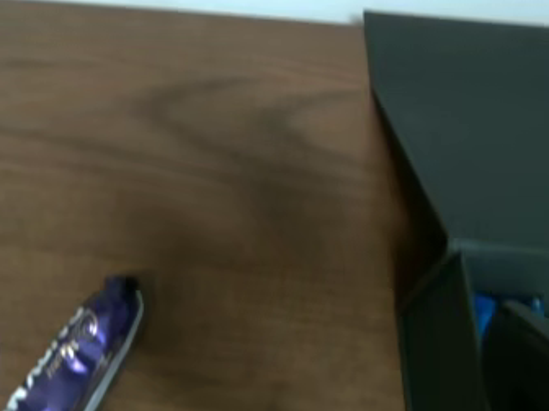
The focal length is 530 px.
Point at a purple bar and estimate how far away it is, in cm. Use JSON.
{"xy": [74, 359], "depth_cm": 24.2}
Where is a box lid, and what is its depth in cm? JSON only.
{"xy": [525, 157], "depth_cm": 29.6}
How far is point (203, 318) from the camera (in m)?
0.282
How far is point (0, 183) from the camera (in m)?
0.323
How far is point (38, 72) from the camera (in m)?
0.377
